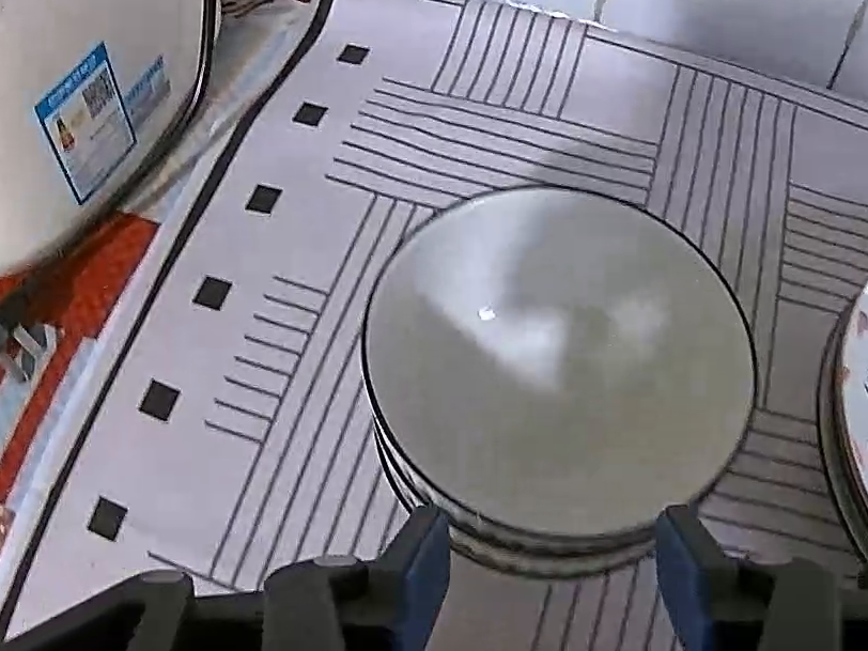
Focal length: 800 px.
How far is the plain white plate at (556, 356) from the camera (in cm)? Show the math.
Physical size ≈ 11.6 cm
Opposite edges: (365, 316), (749, 412)
Size in the image = sqrt((749 - 365)^2 + (412 - 316)^2) = 396 px
Depth = focal length * physical size / size in the image = 800 * 11.6 / 396 = 23.4 cm
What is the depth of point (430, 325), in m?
0.241
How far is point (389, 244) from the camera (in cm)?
37.1
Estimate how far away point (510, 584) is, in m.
0.295
